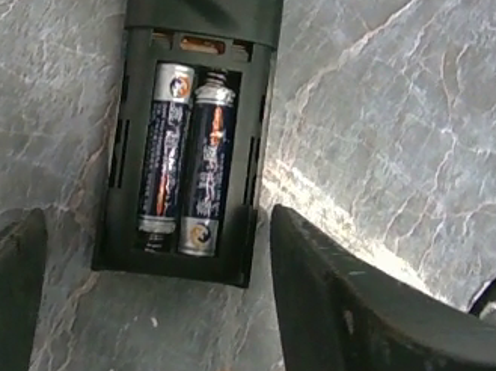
Depth to the blue battery @ (214, 112), please. [cm] Tell me briefly.
Answer: The camera is 14.6 centimeters from the blue battery @ (214, 112).
I need the length of the blue battery @ (214, 112). [cm] Tell me briefly.
Answer: Around 4.5 centimeters long.
